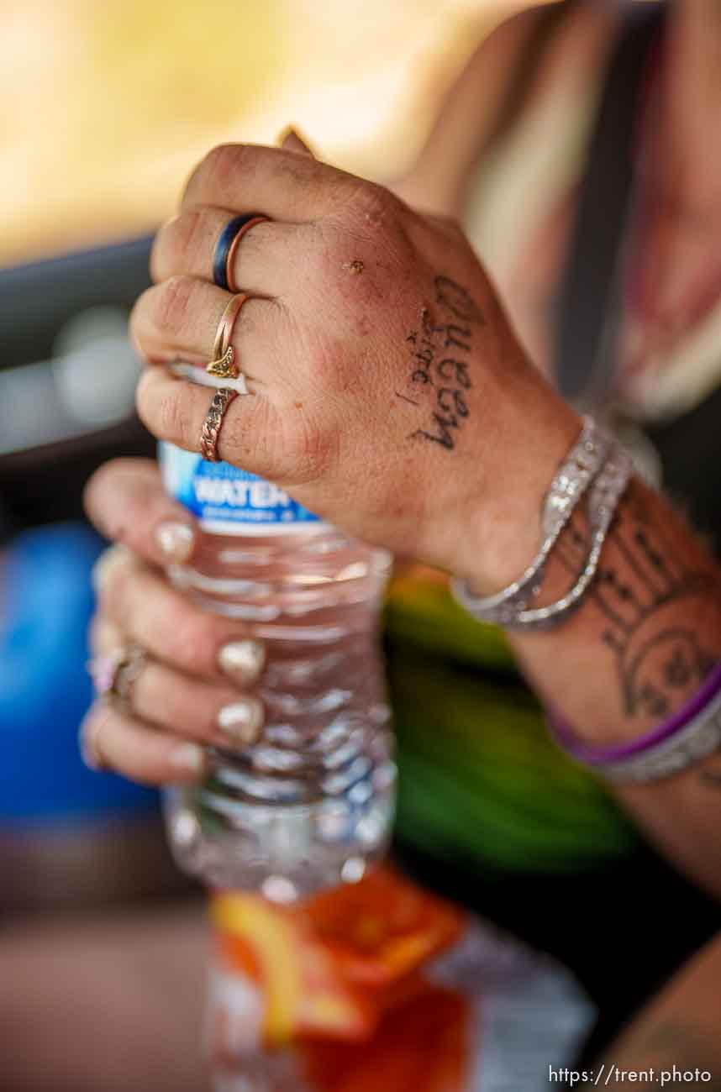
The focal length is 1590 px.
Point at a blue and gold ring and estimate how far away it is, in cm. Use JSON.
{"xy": [228, 244], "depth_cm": 36.4}
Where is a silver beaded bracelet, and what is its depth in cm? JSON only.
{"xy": [549, 527], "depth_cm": 39.5}
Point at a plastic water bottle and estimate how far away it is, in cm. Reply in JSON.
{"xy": [302, 690], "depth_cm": 52.2}
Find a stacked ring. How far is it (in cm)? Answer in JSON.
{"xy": [224, 344], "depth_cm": 36.1}
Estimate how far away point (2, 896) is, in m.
0.64
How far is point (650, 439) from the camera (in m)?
0.57
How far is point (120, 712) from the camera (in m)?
0.46
